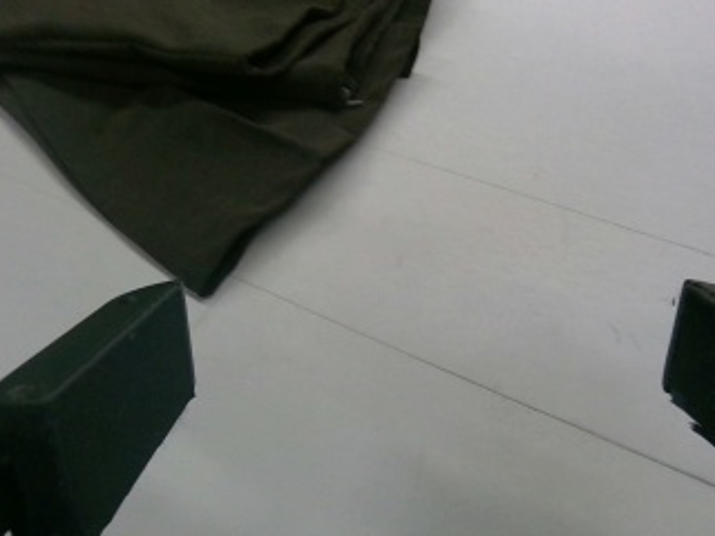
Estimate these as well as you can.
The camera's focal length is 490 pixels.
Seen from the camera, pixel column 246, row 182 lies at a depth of 21 cm.
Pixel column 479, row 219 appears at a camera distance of 21 cm.
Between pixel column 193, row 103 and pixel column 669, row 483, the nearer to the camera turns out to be pixel column 669, row 483.
